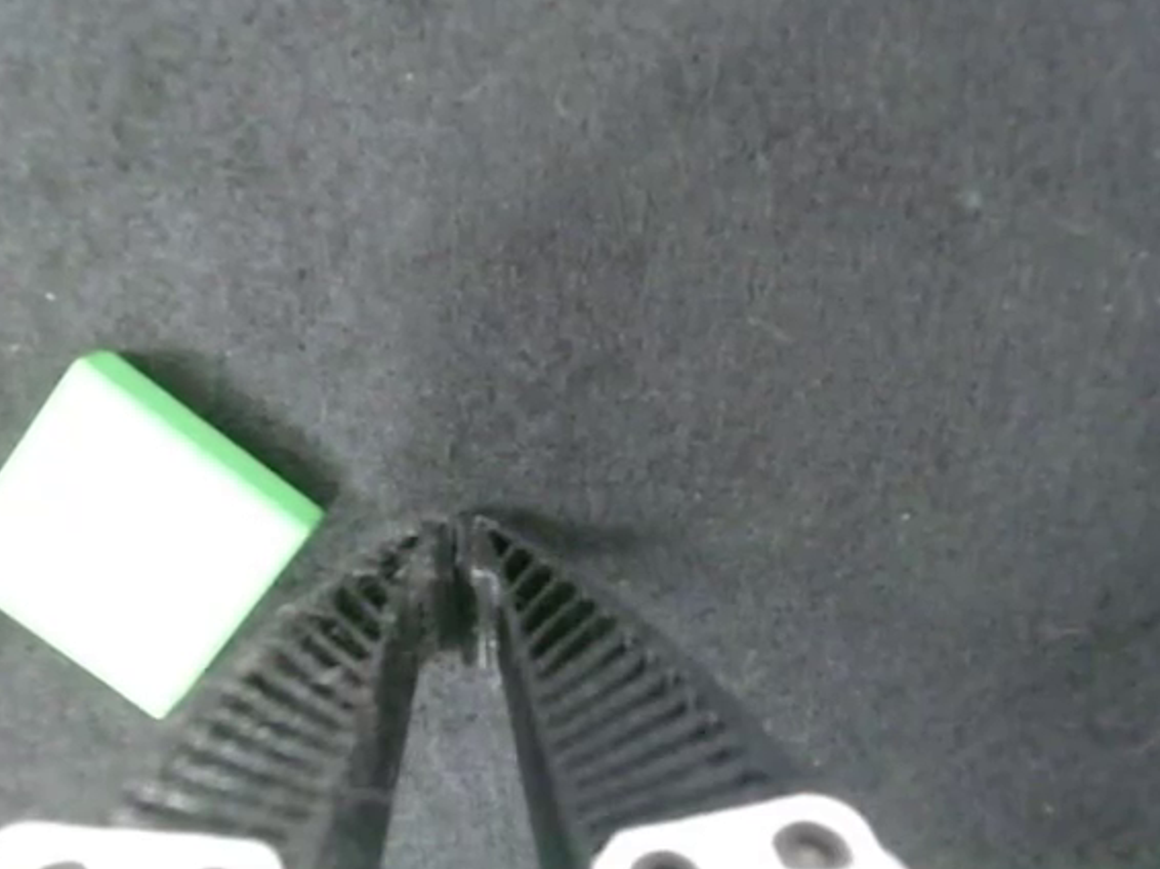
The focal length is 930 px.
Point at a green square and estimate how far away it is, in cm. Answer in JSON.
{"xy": [130, 531], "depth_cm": 11.7}
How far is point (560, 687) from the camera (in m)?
0.094
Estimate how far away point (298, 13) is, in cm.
11.2
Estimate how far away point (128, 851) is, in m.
0.074
